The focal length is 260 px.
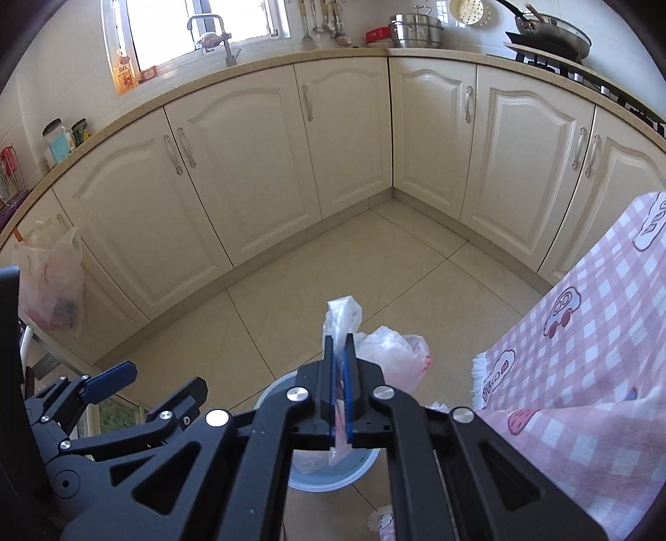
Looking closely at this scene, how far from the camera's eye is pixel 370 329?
2.651ft

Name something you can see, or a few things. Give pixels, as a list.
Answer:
- pink checked cloth (583, 333)

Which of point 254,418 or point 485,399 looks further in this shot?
point 485,399

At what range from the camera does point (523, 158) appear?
0.591m

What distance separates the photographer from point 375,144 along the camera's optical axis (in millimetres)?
1003

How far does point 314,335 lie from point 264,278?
1.129 ft

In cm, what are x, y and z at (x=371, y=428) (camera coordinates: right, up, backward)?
(1.0, -4.5, -6.7)

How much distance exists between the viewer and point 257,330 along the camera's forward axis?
0.851 m

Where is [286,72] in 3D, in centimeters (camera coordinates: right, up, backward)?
(-15.7, 65.3, -60.8)

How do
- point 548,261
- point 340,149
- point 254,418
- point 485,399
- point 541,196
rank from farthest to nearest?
point 340,149 > point 548,261 > point 541,196 > point 485,399 > point 254,418

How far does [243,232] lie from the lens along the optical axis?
902mm

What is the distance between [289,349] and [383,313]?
33.1 cm

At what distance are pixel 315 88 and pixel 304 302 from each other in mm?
763

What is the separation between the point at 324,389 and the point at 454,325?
0.800m

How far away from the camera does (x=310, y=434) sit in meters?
0.066

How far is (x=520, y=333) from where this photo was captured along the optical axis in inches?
10.30

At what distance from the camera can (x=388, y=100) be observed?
34.94 inches

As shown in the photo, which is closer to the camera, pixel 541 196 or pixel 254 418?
pixel 254 418
